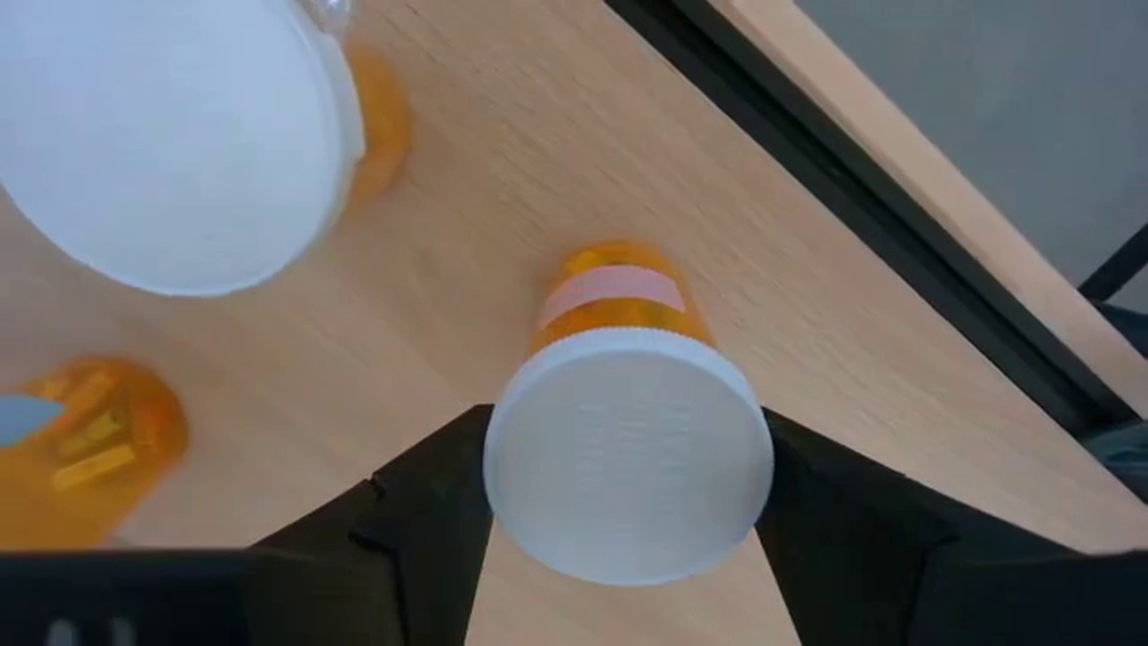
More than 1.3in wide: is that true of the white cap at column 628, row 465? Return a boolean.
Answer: true
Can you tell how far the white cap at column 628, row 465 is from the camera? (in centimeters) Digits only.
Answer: 8.6
